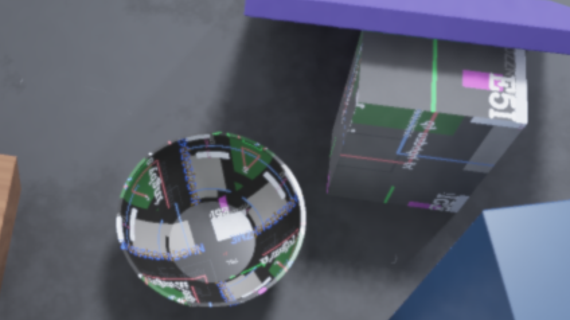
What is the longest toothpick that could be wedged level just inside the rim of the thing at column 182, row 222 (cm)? 8.6
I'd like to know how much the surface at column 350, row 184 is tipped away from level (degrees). 90
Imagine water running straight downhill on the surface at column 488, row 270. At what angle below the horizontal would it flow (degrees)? 90
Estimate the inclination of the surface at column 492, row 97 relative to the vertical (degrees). 90
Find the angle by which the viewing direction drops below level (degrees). 63
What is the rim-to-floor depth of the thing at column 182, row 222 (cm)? 3.7
